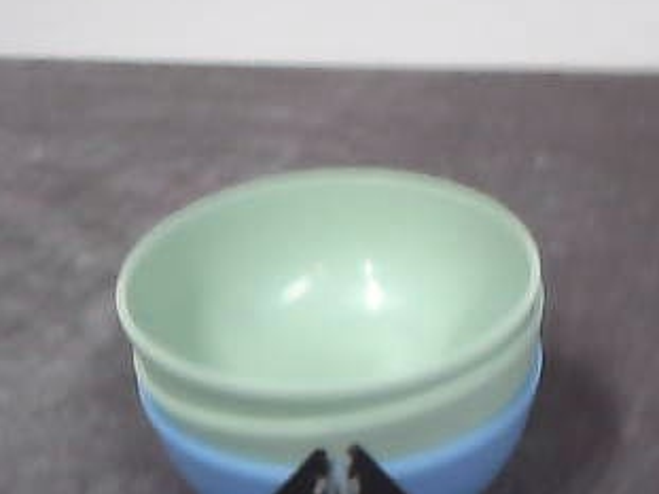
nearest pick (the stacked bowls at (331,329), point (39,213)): The stacked bowls at (331,329)
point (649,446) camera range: 13.7 inches
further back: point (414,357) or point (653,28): Point (653,28)
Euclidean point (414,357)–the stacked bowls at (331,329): 1.9 inches
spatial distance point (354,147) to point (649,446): 13.5 inches
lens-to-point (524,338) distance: 11.2 inches
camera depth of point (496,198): 21.8 inches
